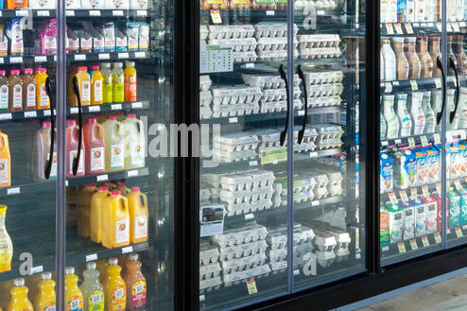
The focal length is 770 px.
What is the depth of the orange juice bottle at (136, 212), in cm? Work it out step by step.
Edges: (136, 186), (140, 243)
Physical size ≈ 29.1 cm
Apparent size = √((140 − 136)² + (243 − 186)²) = 57 px
Distance = focal length × physical size ÷ apparent size = 770 × 29.1 ÷ 57 = 393.1 cm
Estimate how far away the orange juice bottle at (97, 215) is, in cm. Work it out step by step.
Edges: (100, 186), (95, 243)
Physical size ≈ 28.7 cm
Apparent size = √((100 − 95)² + (243 − 186)²) = 57 px
Distance = focal length × physical size ÷ apparent size = 770 × 28.7 ÷ 57 = 387.7 cm
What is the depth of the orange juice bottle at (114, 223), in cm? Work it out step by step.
Edges: (116, 190), (116, 247)
Physical size ≈ 28.6 cm
Apparent size = 247 − 190 = 57 px
Distance = focal length × physical size ÷ apparent size = 770 × 28.6 ÷ 57 = 386.4 cm
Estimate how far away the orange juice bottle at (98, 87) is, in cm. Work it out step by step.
Edges: (97, 65), (97, 104)
Physical size ≈ 18.3 cm
Apparent size = 104 − 65 = 39 px
Distance = focal length × physical size ÷ apparent size = 770 × 18.3 ÷ 39 = 361.3 cm
